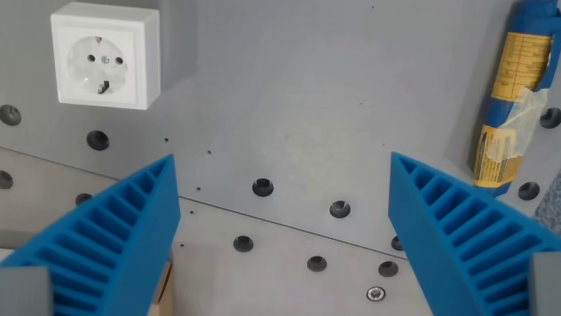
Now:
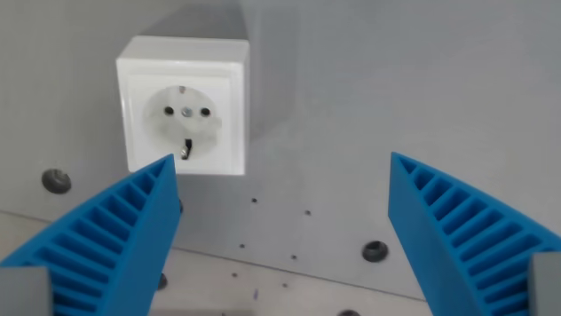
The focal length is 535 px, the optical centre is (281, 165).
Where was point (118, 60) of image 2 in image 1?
[52, 15]
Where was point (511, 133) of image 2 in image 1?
[363, 96]
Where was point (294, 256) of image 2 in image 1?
[198, 188]
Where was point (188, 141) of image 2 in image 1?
[106, 82]
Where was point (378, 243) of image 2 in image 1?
[267, 181]
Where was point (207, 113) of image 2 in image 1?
[120, 61]
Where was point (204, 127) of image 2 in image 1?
[118, 72]
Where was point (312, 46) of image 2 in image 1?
[208, 17]
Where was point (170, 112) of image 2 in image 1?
[93, 59]
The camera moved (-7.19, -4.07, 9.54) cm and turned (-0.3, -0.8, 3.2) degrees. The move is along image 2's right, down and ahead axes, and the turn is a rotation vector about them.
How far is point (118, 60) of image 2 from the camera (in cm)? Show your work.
Same point in image 1: (52, 15)
Lens distortion: small
With the camera's turn undone = (52, 15) rotated by (0.3, 0.8, -3.2) degrees = (52, 26)
Shift in x = 52 - 118 = -66 px
Pixels from centre = 52 - 281 = -229 px
Depth = (focal length * move right - pixels from centre * move ahead) / shift = (535 * (-7.19) - (-229) * 9.54) / (-66) = (-3846.65 - (-2184.66)) / (-66) = -1661.99 / (-66) = 25.2 cm
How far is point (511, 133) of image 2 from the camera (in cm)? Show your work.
Same point in image 1: (363, 96)
Lens distortion: small
With the camera's turn undone = (363, 96) rotated by (0.3, 0.8, -3.2) degrees = (367, 88)
Shift in x = 367 - 511 = -144 px
Pixels from centre = 367 - 281 = 86 px
Depth = (focal length * move right - pixels from centre * move ahead) / shift = (535 * (-7.19) - 86 * 9.54) / (-144) = (-3846.65 - 820.44) / (-144) = -4667.09 / (-144) = 32.4 cm
